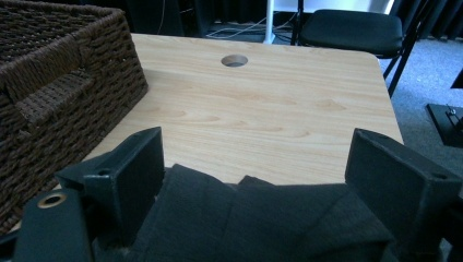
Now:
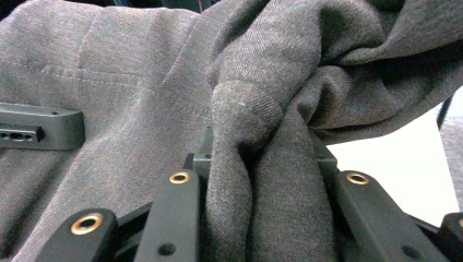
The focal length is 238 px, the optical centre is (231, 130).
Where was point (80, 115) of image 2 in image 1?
out of view
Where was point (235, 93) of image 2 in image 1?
out of view
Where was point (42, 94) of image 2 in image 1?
out of view
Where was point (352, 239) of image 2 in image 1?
on the gripper
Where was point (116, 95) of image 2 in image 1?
out of view
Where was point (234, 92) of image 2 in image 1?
out of view
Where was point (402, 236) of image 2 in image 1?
on the gripper
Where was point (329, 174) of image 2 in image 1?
on the gripper
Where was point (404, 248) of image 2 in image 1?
on the gripper
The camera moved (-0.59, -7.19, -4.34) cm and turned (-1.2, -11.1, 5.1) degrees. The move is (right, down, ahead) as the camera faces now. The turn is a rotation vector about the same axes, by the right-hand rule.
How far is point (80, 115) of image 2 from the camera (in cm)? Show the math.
Match in image 1: out of view, so can't triangulate
Estimated depth ≈ 13.0 cm
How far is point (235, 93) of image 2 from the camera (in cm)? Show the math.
Match in image 1: out of view, so can't triangulate
Estimated depth ≈ 7.2 cm
